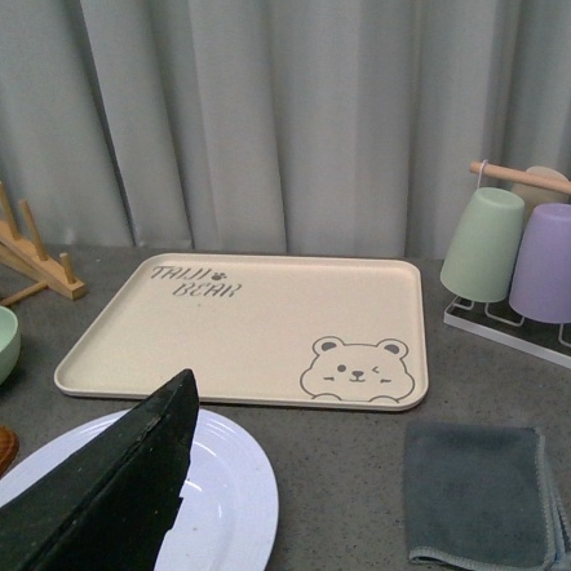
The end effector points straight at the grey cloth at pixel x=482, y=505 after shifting 8.8 cm to the right and 29.2 cm down.
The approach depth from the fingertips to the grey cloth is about 17.7 cm.
